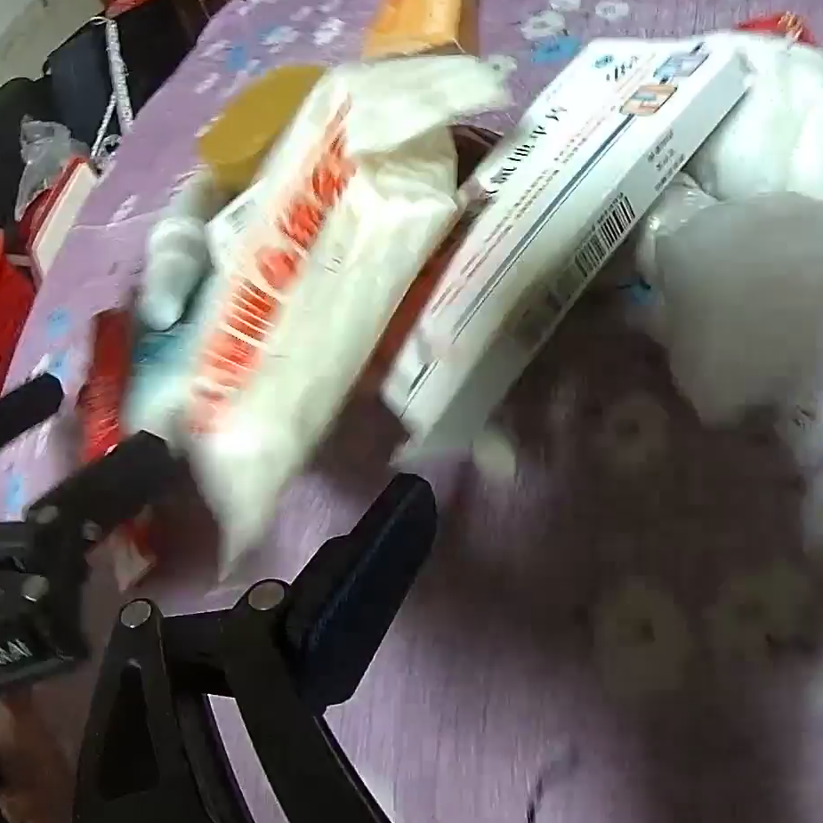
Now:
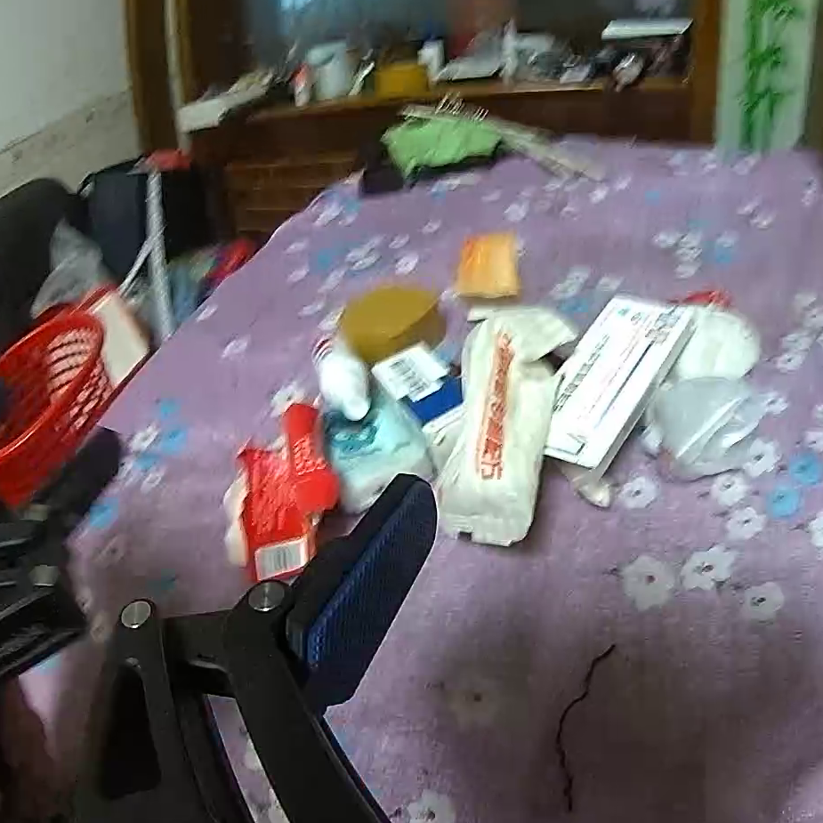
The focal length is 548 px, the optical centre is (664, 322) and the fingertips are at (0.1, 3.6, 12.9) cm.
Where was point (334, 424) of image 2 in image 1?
[140, 342]
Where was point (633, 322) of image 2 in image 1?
[616, 76]
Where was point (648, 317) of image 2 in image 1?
[646, 63]
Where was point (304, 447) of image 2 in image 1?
[100, 393]
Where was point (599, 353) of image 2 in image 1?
[538, 138]
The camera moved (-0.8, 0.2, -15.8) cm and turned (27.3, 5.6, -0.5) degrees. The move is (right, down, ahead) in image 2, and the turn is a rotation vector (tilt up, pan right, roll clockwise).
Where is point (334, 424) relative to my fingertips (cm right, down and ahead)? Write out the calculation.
In image 1: (140, 342)
Lens distortion: too large to triangulate
Depth ≈ 25.3 cm
Right of the camera ≈ -17.7 cm
Down from the camera ≈ 5.5 cm
From the fingertips = (right, down, depth) - fingertips = (-17.7, 5.5, 25.3) - (0.1, 3.6, 12.9) = (-17.8, 1.9, 12.4) cm
Would closing now pinch that exact spot? no
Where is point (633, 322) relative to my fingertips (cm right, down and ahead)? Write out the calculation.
In image 1: (616, 76)
Lens distortion: significant, but it mostly cancels in the depth
Without the rotation = (616, 76) rotated by (-27.3, -5.6, 0.5) degrees = (568, 350)
Disparity in x = 568 - 633 = -65 px
Pixels from centre = 568 - 664 = -96 px
Depth = (focal length · move right - pixels from centre · move ahead) / disparity = (548 · (-0.8) - (-96) · (-15.8)) / (-65) = (-438.4 - 1516.8) / (-65) = -1955.2 / (-65) = 30.1 cm
Right of the camera = (x - centre x) · depth / focal length = (633 - 664) · 30.1 / 548 = -1.7 cm
Down from the camera = (y - centre y) · depth / focal length = (322 - 322) · 30.1 / 548 = 0.0 cm
From the fingertips = (right, down, depth) - fingertips = (-1.7, 0.0, 30.1) - (0.1, 3.6, 12.9) = (-1.8, -3.6, 17.2) cm
Would closing now pinch that exact spot? no
